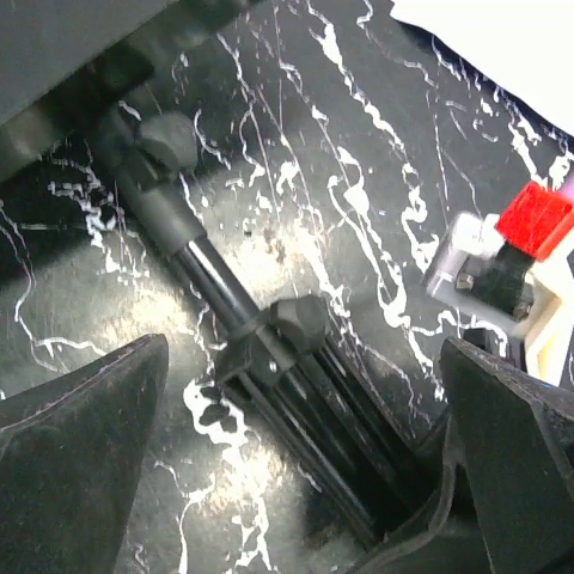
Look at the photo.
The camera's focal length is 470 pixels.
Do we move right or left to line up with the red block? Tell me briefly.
Right, no doubt.

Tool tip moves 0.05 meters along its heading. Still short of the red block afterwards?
No.

